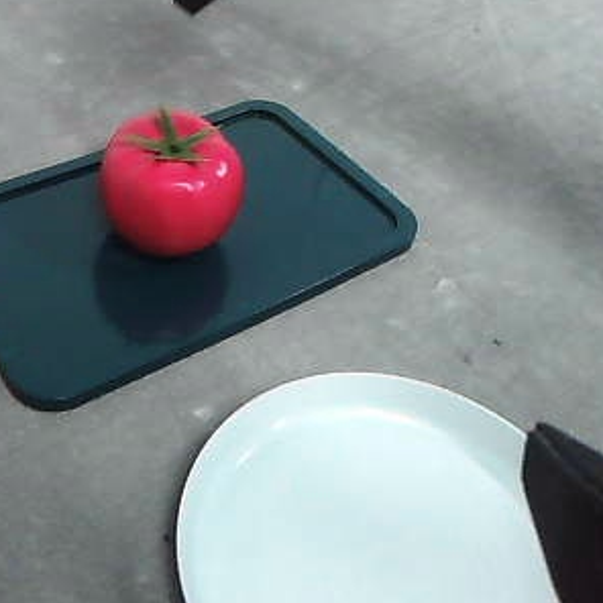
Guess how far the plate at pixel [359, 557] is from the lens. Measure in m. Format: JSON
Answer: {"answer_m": 0.399}
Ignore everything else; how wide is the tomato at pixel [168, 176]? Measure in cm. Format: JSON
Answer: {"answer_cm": 7.8}
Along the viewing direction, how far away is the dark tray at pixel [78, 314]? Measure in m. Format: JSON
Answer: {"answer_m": 0.488}
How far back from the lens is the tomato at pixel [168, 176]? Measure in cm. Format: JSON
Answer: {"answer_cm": 49.0}
